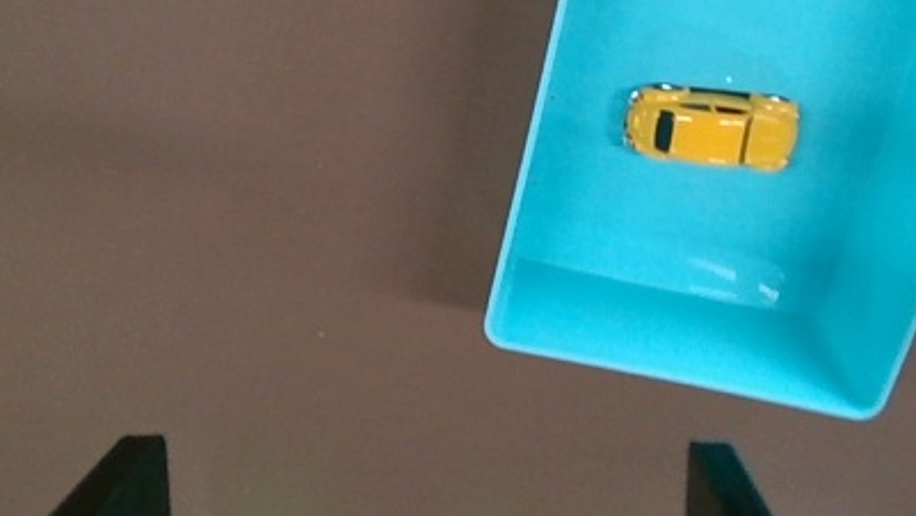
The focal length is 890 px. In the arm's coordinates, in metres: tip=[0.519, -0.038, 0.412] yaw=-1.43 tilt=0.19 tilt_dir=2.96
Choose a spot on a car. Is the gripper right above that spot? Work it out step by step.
Car: at (711, 129)
Spot straight below the gripper: (509, 44)
Error right in the image ≈ 0.122 m
Error up in the image ≈ -0.045 m
Image right, in the arm's axes = (cos(yaw), sin(yaw)) = (cos(-1.43), sin(-1.43)) = (0.140, -0.990)
Image up, in the arm's axes = (-sin(yaw), cos(yaw)) = (0.990, 0.140)
Move = error right × image right + error up × image up = 0.122 × (0.140, -0.990) + (-0.045) × (0.990, 0.140) = (-0.027, -0.127) m
Target = tip + move = (0.519, -0.038) + (-0.027, -0.127) = (0.492, -0.165) m
Distance to move = √((-0.027)² + (-0.127)²) = 0.130 m
Lined up (within 0.02 m)? 0.130 ≥ 0.02, so no
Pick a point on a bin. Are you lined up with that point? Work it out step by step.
Bin: at (901, 341)
Spot straight below the gripper: (509, 44)
Error right in the image ≈ 0.224 m
Error up in the image ≈ -0.151 m
Image right, in the arm's axes = (cos(yaw), sin(yaw)) = (cos(-1.43), sin(-1.43)) = (0.140, -0.990)
Image up, in the arm's axes = (-sin(yaw), cos(yaw)) = (0.990, 0.140)
Move = error right × image right + error up × image up = 0.224 × (0.140, -0.990) + (-0.151) × (0.990, 0.140) = (-0.118, -0.243) m
Target = tip + move = (0.519, -0.038) + (-0.118, -0.243) = (0.401, -0.281) m
Distance to move = √((-0.118)² + (-0.243)²) = 0.270 m
Lined up (within 0.02 m)? 0.270 ≥ 0.02, so no
